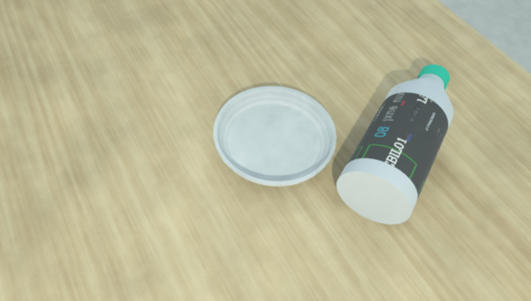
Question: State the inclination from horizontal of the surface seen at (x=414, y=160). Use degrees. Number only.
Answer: 27

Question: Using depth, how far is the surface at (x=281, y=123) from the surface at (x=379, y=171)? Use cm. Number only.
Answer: 12.9

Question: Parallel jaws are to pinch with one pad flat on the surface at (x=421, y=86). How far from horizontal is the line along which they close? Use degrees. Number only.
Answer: 78

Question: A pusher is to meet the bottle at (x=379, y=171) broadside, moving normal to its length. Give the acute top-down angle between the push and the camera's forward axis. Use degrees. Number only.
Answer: 59

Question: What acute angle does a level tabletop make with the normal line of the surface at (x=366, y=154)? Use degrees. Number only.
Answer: 49

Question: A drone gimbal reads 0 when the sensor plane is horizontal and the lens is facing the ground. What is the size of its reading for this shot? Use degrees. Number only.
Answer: 35

